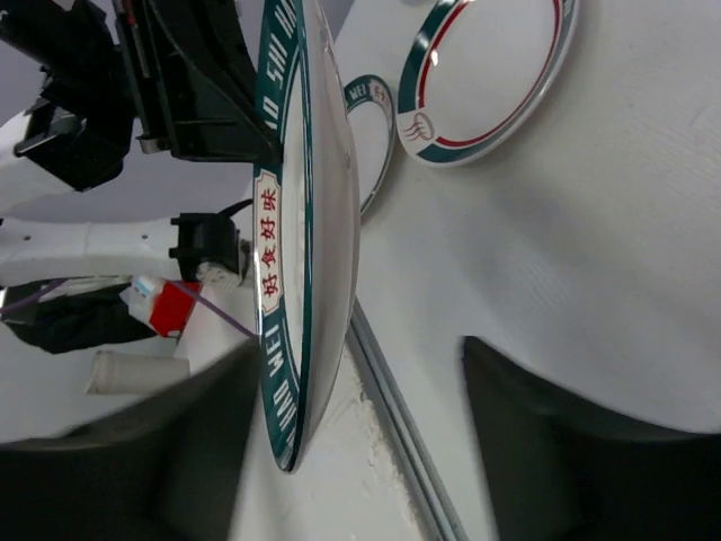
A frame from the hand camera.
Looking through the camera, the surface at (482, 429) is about 11.2cm away.
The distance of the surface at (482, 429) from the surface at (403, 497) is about 31.7cm.
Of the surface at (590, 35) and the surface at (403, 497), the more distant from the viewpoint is the surface at (403, 497).
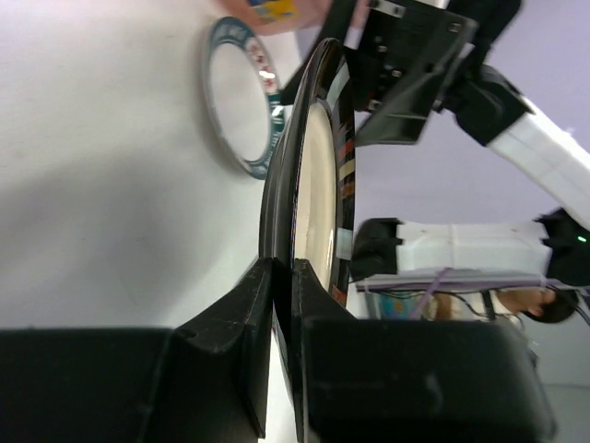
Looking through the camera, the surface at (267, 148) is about 52.4cm away.
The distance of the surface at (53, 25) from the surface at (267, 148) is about 30.7cm.
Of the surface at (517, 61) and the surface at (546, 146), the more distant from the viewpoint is the surface at (517, 61).
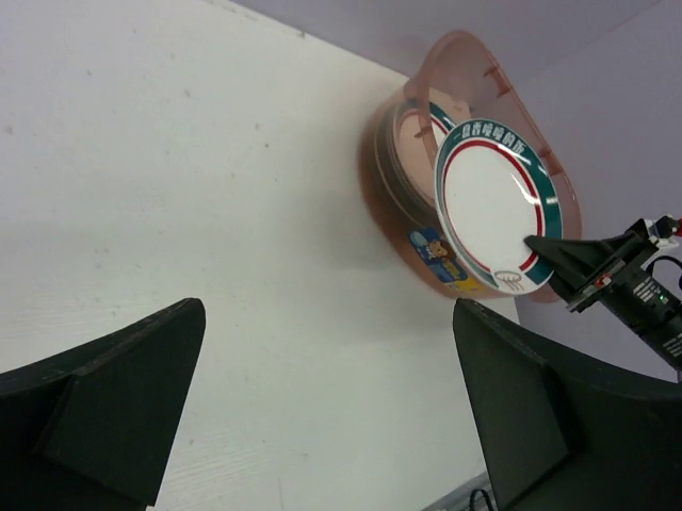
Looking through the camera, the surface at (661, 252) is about 45.4cm away.
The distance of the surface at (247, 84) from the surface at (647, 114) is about 67.1cm.
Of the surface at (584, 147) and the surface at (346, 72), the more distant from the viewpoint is the surface at (584, 147).
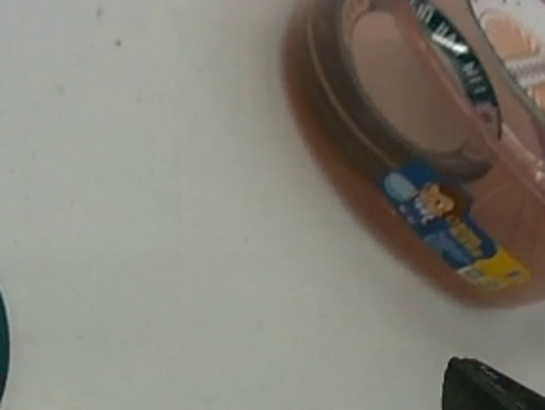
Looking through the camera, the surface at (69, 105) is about 50.5cm away.
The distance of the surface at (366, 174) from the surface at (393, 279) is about 9.1cm.
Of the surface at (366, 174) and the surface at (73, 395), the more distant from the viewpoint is the surface at (366, 174).
